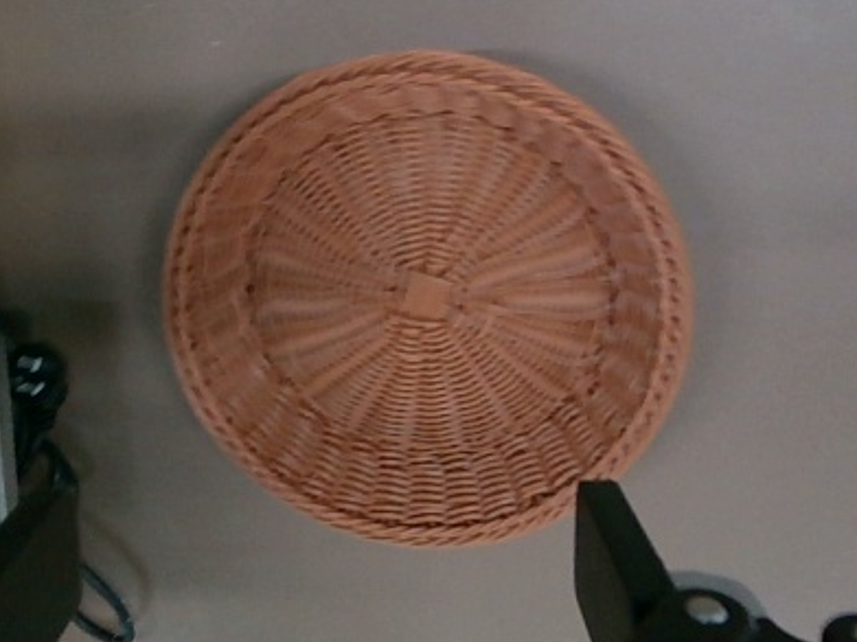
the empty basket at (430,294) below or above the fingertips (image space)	above
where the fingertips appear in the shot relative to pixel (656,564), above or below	above
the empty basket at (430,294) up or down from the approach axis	down
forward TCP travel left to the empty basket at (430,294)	34.4 centimeters
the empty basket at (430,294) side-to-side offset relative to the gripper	0.7 centimeters right
